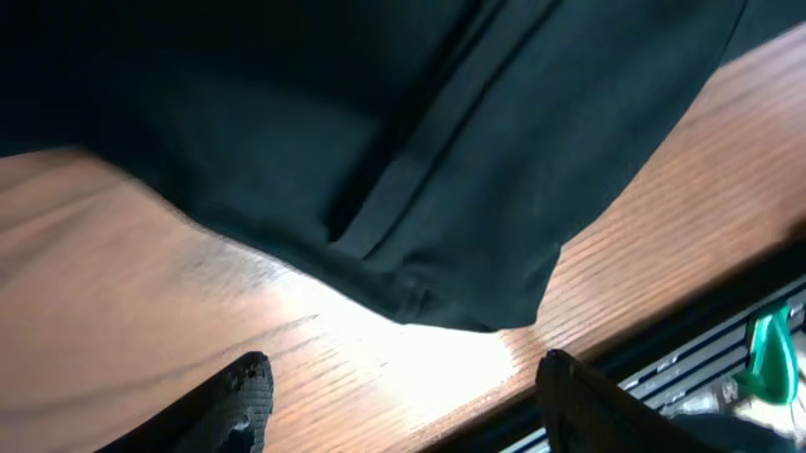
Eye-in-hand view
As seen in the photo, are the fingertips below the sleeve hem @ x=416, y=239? yes
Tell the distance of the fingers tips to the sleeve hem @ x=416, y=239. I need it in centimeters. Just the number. 7.4
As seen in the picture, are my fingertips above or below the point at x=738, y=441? above
